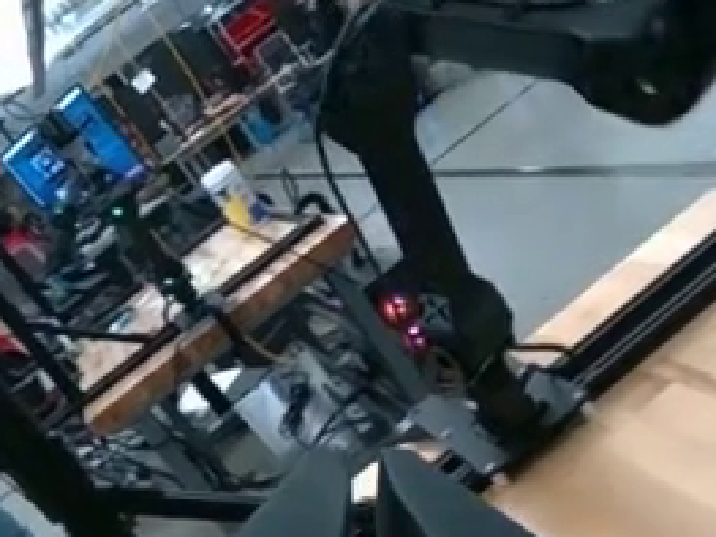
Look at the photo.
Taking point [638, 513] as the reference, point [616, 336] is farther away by 22 cm.
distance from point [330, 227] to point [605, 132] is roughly 249 cm
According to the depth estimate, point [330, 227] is 212 cm from the camera.
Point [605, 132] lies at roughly 424 cm from the camera.
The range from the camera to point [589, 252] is 327 cm.
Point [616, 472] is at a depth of 75 cm.
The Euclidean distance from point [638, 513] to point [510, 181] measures 389 cm.
